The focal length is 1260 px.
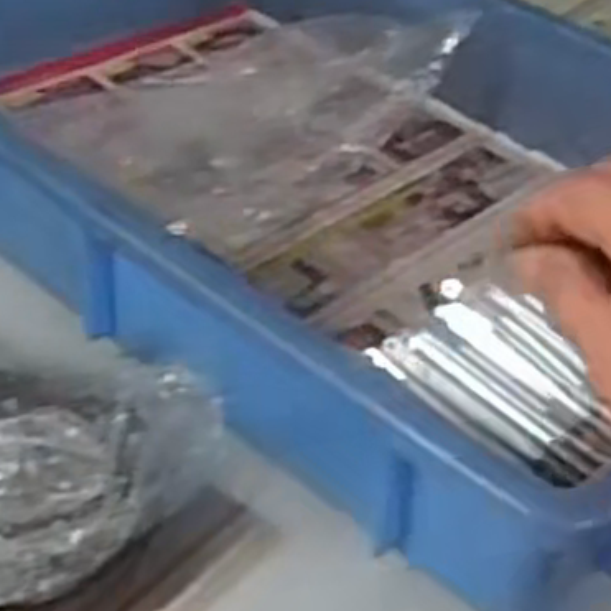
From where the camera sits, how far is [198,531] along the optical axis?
44.7 cm

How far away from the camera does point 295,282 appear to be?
0.548m

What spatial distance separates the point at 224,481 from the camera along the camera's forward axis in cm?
46.0

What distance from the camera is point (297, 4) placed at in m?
0.727

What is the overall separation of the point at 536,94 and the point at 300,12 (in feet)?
0.547

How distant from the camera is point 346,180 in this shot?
61.6 cm

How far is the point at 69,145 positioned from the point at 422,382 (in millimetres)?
239

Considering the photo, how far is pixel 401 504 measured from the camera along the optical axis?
0.418 m

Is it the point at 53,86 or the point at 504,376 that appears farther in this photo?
the point at 53,86

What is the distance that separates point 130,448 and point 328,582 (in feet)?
0.268

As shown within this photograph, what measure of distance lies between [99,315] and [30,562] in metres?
0.117

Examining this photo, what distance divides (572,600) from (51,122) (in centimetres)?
34.0

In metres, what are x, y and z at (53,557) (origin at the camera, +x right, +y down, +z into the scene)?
(-0.079, 0.079, 0.416)

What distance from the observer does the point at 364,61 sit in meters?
0.662

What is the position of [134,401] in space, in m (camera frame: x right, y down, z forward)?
(-0.061, 0.034, 0.464)

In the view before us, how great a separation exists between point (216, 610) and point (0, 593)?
0.221 feet

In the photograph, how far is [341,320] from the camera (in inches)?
21.01

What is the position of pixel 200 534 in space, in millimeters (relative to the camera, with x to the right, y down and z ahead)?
(-36, 78, 446)

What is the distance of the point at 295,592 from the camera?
0.425m
